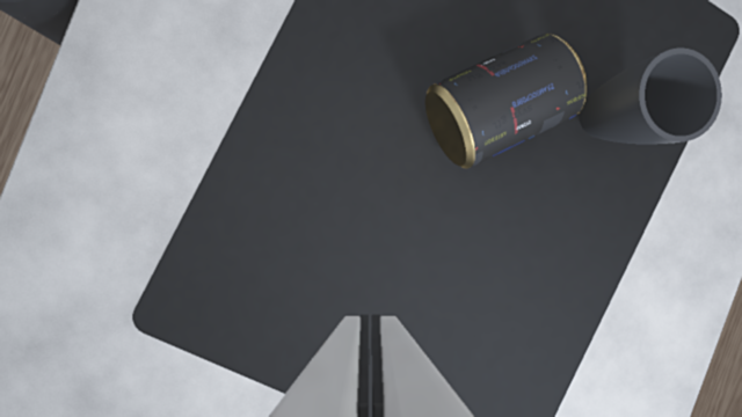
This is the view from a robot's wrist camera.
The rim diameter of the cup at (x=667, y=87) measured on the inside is 0.06 metres.
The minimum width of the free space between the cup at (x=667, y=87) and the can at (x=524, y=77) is 0.02 metres.
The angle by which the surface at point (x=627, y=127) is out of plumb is 4 degrees.
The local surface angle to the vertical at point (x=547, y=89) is 81 degrees.
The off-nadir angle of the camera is 9 degrees.
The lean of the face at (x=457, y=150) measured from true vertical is 0 degrees.
